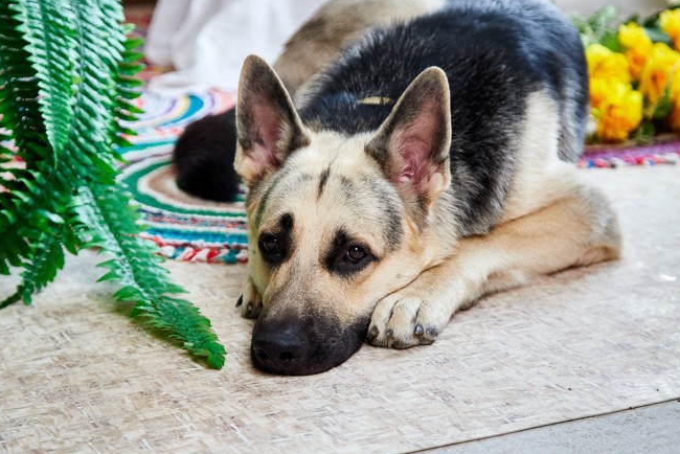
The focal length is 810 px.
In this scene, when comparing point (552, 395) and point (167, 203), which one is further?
point (167, 203)

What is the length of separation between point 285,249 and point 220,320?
0.38 metres

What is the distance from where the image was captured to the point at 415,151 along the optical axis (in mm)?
2372

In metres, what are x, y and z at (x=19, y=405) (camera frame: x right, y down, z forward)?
(-0.78, 0.43, 1.98)

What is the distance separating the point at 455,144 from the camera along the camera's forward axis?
2597 millimetres

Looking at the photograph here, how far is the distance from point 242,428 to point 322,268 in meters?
0.51

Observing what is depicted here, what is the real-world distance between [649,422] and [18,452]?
1441 millimetres

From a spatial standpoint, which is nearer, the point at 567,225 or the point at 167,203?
the point at 567,225

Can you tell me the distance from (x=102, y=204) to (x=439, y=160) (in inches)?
39.1

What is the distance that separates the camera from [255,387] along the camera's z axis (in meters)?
2.07

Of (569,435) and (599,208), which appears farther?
(599,208)

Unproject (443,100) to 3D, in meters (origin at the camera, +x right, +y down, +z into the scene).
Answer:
(0.28, -0.35, 2.24)

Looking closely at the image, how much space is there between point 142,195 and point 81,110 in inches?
47.7

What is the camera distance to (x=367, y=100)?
2.70 m

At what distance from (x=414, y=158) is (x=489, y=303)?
0.55 metres

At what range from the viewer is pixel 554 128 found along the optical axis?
287 centimetres

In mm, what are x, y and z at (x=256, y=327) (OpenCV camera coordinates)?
(-218, 264, 2129)

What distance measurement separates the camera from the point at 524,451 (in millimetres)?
1800

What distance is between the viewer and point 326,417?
1.93m

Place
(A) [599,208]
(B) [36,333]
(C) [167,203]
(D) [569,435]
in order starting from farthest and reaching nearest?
1. (C) [167,203]
2. (A) [599,208]
3. (B) [36,333]
4. (D) [569,435]

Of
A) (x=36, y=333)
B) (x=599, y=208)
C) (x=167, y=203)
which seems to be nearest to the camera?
(x=36, y=333)

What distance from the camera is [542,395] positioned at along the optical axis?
2.03 meters

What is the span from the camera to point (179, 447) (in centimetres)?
181
